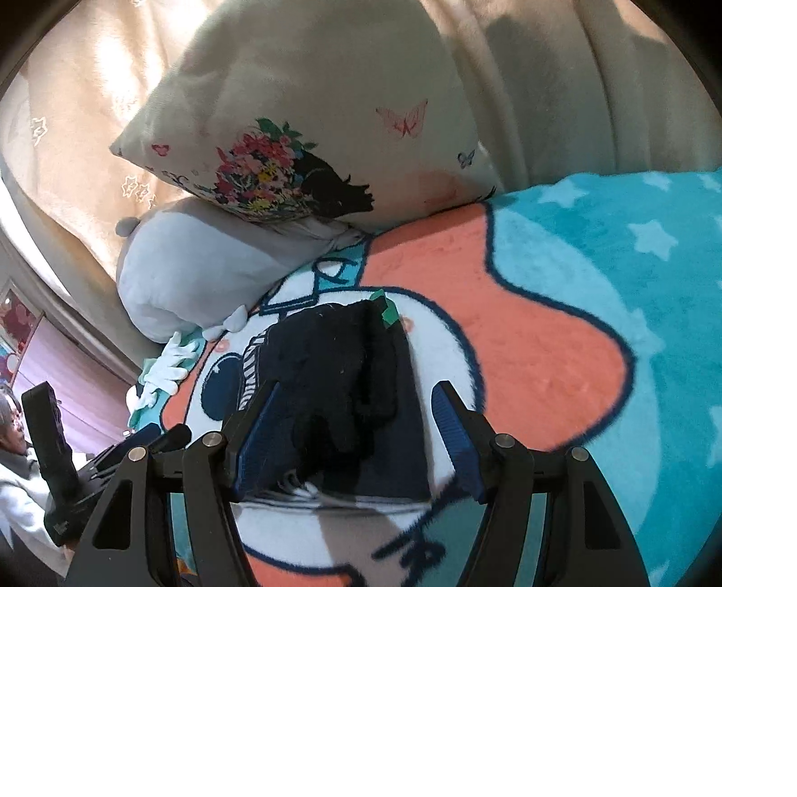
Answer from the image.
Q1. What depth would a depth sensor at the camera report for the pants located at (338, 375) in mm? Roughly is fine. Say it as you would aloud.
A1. One hundred fifty-four millimetres.

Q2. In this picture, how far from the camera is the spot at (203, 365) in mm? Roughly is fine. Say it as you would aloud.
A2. Three hundred forty-two millimetres.

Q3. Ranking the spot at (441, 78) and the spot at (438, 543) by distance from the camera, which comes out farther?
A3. The spot at (441, 78).

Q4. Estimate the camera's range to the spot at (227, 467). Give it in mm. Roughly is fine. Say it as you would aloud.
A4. Sixty-five millimetres.

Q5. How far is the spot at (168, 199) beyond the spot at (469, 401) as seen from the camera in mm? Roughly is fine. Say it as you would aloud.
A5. Two hundred one millimetres.

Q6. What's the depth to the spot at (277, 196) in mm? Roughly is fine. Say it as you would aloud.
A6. Two hundred forty-five millimetres.

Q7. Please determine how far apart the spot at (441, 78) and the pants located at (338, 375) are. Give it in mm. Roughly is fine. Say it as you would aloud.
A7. Two hundred twenty-four millimetres.

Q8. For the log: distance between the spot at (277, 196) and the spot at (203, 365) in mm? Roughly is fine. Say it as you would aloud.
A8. Two hundred fifty-three millimetres.

